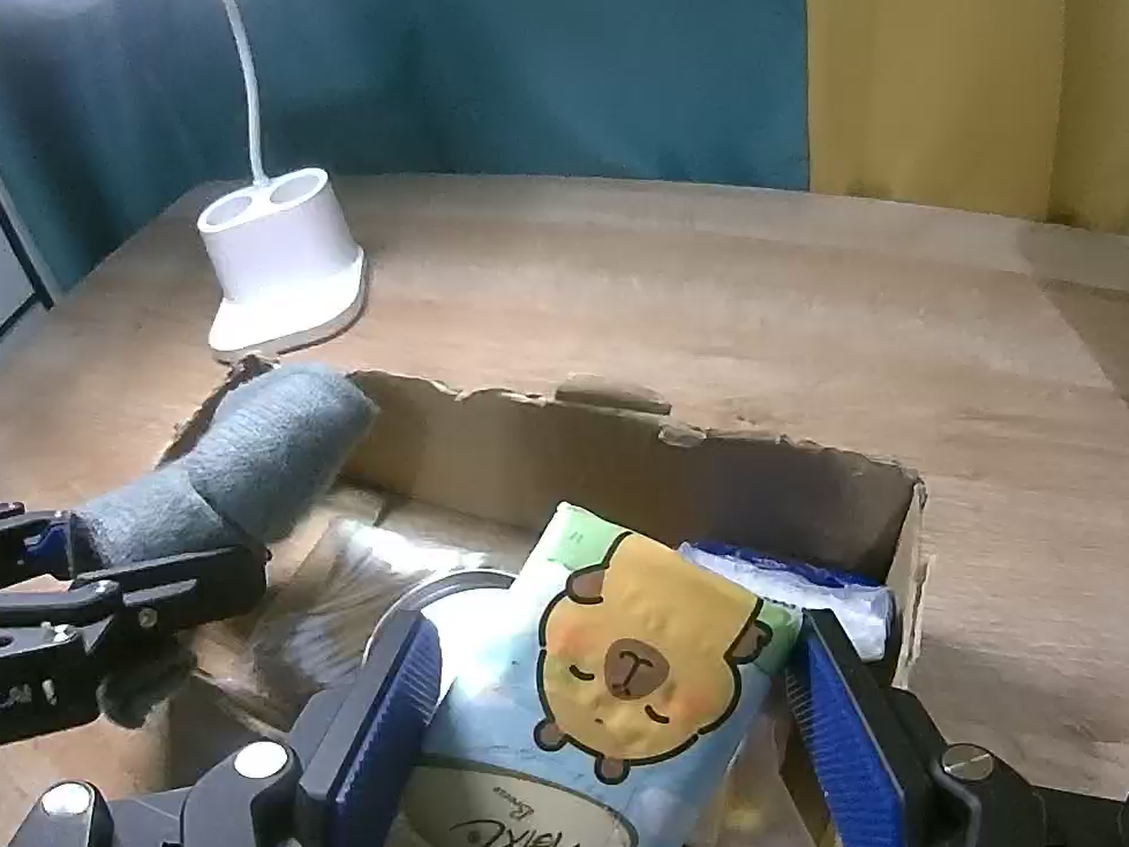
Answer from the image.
Please state whether the box at pixel (490, 457) is down or up from the cartoon capybara in the image frame. Answer: up
Estimate the width of the cartoon capybara: is it below 4.7 cm? Reply YES or NO. Answer: YES
Hey, can you tell me whether the box at pixel (490, 457) is closer to the camera or farther from it than the cartoon capybara? Answer: farther
